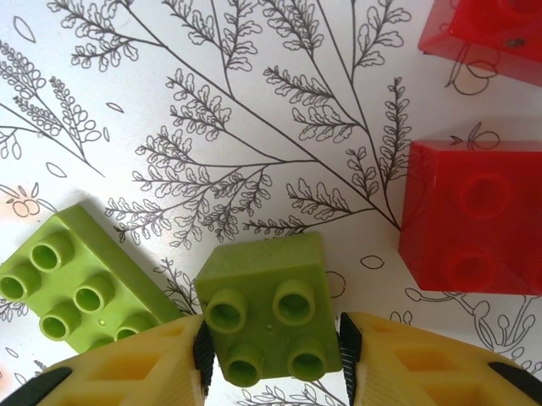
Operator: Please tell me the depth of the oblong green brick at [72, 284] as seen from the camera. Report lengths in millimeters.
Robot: 95 mm
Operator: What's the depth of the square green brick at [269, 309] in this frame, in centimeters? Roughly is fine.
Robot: 8 cm
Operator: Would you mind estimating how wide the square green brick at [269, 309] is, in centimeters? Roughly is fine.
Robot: 3 cm
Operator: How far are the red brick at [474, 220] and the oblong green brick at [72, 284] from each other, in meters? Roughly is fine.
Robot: 0.10 m
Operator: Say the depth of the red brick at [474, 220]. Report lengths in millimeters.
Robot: 66 mm
